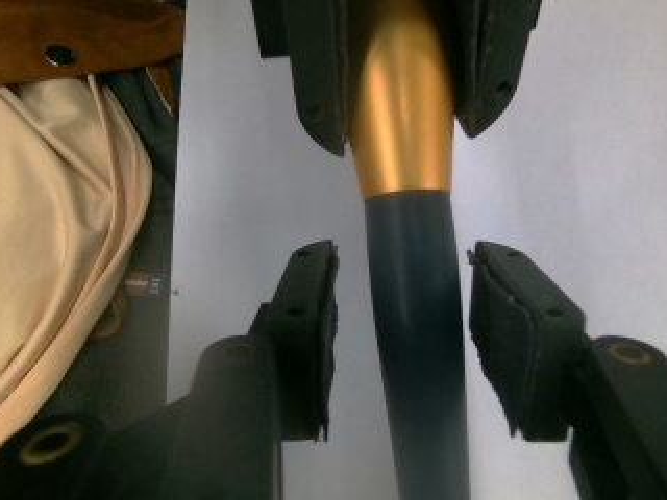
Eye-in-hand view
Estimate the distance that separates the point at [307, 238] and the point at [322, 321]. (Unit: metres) 0.102 m
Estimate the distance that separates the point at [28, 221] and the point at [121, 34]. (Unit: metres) 0.136 m
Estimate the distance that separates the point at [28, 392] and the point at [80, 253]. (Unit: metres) 0.069 m
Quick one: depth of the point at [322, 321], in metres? 0.075 m
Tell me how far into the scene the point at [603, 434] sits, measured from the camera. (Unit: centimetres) 5.4 cm
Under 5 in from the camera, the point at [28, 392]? no
